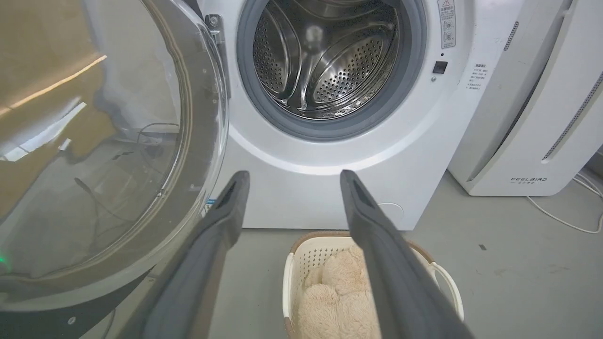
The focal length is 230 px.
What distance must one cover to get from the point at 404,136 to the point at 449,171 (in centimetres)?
61.4

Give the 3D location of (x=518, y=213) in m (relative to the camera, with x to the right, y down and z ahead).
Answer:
(0.787, 0.178, 0.786)

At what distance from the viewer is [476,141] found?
31.59 inches

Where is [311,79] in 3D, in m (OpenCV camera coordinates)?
(0.046, -0.285, 0.787)

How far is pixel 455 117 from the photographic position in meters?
0.464

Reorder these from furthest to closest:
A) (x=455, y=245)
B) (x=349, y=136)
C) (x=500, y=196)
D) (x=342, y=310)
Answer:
1. (x=500, y=196)
2. (x=455, y=245)
3. (x=349, y=136)
4. (x=342, y=310)

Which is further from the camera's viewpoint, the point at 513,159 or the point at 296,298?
the point at 513,159

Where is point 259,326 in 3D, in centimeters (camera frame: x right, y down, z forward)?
(-8.1, 34.8, 48.2)

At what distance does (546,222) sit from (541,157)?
9.31 inches

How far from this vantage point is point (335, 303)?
0.431 metres

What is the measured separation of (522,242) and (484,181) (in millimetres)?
219

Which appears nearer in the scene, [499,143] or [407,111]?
[407,111]

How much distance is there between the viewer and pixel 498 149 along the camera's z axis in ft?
2.407

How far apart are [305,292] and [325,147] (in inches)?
11.99

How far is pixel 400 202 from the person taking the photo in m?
0.605

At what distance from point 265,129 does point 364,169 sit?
24.6 cm

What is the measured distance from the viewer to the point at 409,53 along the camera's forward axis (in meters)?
0.416

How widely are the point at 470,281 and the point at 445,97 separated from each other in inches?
19.28

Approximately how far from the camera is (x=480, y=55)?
1.291 feet

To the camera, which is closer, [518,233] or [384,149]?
[384,149]

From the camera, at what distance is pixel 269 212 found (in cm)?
62.3

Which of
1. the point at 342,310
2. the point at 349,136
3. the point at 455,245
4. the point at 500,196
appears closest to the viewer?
the point at 342,310

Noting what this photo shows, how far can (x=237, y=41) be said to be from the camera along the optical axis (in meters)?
0.405
